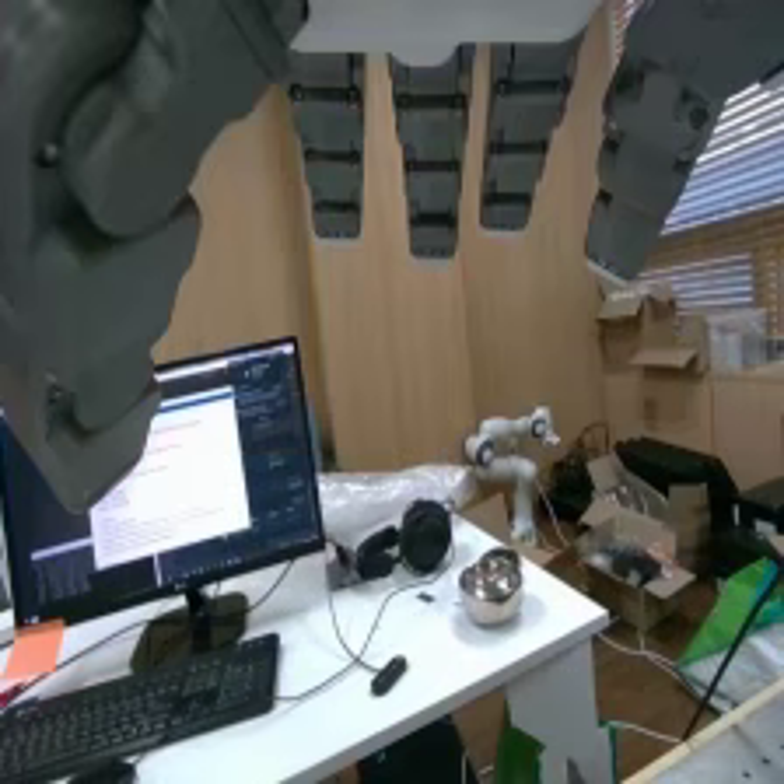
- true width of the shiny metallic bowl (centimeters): 9.9
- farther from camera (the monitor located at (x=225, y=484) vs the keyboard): monitor
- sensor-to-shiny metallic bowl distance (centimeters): 80.1
